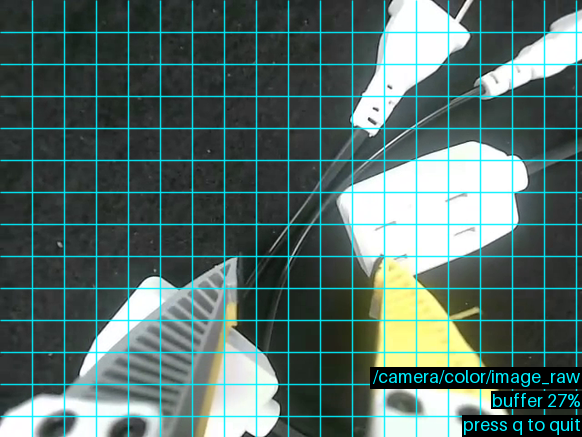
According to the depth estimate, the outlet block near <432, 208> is 11.9 cm from the camera.
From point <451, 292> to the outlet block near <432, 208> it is 3.8 cm.
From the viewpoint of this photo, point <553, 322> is 14.5 cm away.
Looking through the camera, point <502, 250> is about 13.8 cm away.
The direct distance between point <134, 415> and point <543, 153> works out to 13.7 cm.
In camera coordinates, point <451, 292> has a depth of 14.0 cm.
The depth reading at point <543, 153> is 13.3 cm.
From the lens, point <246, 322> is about 13.8 cm away.
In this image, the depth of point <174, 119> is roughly 12.0 cm.
